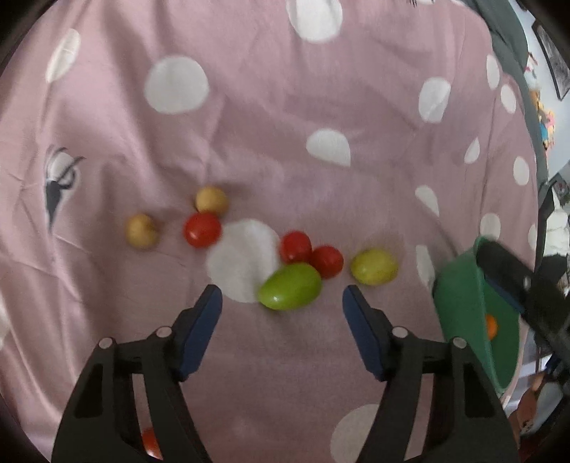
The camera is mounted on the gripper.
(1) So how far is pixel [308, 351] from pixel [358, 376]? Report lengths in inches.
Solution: about 2.0 inches
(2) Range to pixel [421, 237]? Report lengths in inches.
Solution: about 8.8 inches
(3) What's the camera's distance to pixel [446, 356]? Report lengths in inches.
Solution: about 2.2 inches
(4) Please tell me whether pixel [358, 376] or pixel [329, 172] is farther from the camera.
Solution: pixel [329, 172]
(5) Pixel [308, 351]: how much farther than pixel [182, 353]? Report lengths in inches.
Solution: about 3.3 inches
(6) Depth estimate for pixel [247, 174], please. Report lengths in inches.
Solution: about 7.2 inches
